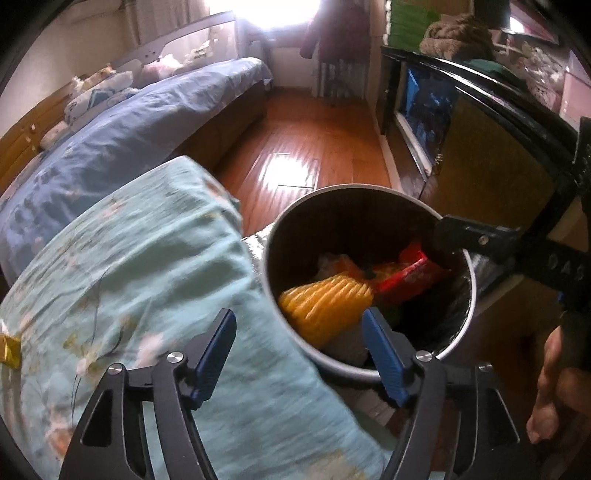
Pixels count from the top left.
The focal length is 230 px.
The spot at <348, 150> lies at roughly 118.9 centimetres from the camera.
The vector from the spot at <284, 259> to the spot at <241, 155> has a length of 113.6 centimetres.
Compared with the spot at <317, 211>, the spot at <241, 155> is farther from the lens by 91.9 centimetres.
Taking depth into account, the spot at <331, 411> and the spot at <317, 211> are 19.4 centimetres apart.
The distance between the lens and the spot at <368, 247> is 28.5 centimetres.
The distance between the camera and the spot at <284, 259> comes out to 22.0 centimetres.
